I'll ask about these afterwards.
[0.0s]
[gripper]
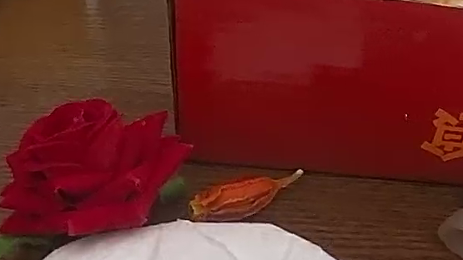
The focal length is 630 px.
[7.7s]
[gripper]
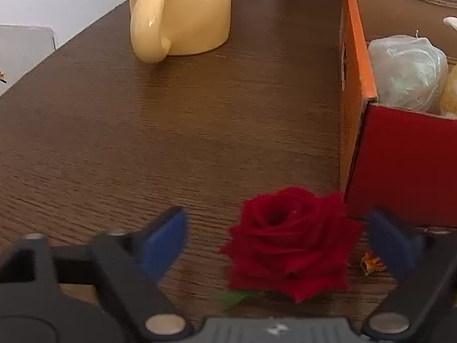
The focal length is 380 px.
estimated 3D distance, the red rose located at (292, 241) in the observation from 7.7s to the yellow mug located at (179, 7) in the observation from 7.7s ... 0.23 m
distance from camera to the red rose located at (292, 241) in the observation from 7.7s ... 0.14 m
